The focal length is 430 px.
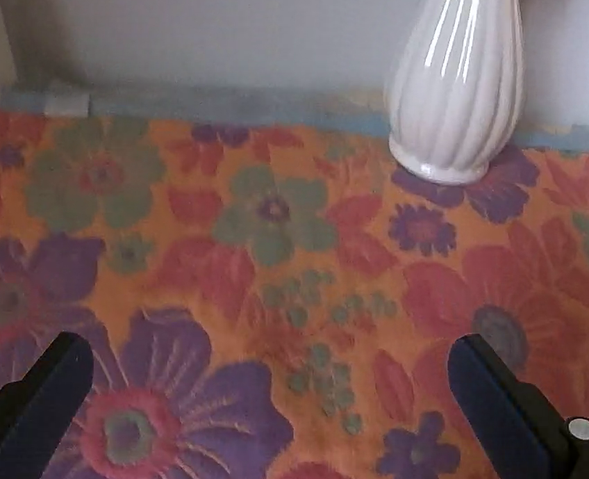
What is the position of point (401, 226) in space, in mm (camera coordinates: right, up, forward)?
(59, 6, 231)

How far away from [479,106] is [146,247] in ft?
0.638

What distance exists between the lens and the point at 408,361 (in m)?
0.172

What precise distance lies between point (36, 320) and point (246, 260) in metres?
0.105

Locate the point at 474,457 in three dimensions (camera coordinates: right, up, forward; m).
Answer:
(0.070, -0.084, 0.140)

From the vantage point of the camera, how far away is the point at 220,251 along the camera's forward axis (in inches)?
8.22

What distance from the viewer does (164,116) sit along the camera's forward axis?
0.939 ft

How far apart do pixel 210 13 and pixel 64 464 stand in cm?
32.2

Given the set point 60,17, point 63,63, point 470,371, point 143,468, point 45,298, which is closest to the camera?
point 470,371

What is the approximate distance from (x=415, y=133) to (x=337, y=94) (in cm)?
11.8

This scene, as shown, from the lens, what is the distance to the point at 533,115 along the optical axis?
1.195 feet

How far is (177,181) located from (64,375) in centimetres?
17.2

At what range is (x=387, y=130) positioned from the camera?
0.300m

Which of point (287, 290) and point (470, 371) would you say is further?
point (287, 290)

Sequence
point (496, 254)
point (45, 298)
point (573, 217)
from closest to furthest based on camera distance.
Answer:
point (45, 298), point (496, 254), point (573, 217)

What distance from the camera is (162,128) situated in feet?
0.906

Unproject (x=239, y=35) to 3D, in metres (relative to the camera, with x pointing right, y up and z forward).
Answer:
(-0.044, 0.166, 0.319)

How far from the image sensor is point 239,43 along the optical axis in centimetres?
32.3

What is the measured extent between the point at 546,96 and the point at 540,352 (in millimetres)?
291

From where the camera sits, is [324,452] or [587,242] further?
[587,242]

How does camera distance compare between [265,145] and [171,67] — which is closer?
[265,145]

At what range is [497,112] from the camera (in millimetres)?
218

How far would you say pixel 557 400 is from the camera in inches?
6.10
